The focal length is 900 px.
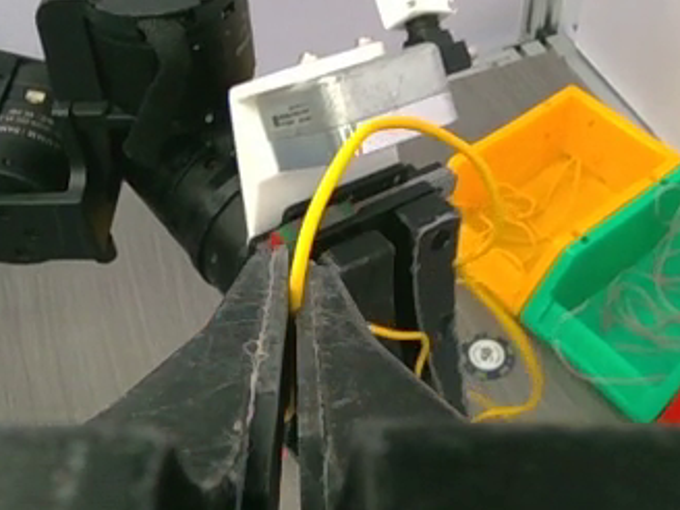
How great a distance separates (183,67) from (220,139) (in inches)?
1.48

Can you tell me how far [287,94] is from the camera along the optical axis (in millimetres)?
249

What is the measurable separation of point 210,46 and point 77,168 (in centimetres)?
7.8

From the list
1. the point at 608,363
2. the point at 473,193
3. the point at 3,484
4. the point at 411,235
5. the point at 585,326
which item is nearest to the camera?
the point at 3,484

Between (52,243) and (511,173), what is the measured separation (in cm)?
49.6

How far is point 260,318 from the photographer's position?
4.45 inches

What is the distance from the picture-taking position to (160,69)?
0.29 meters

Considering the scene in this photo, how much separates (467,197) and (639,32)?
247mm

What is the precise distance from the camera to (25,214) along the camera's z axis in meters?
0.34

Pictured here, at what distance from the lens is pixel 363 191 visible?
28.8 cm

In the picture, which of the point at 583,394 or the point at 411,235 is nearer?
the point at 411,235

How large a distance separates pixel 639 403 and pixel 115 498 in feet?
2.08

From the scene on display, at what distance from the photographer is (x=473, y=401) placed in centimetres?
67.9

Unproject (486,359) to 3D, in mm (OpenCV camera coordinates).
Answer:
(111, 78, 698)

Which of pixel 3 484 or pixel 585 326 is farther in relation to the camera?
pixel 585 326

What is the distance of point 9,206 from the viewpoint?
1.102 ft

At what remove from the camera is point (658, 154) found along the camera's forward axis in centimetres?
72.2

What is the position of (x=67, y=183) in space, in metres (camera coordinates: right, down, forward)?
(-0.107, -0.028, 0.345)

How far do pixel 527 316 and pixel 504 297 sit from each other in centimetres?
2.4

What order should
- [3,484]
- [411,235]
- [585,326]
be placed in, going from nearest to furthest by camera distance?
[3,484], [411,235], [585,326]

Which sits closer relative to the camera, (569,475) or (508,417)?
(569,475)

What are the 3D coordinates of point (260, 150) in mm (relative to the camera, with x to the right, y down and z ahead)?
(-24, -31, 260)

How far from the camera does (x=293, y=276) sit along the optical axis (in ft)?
0.44
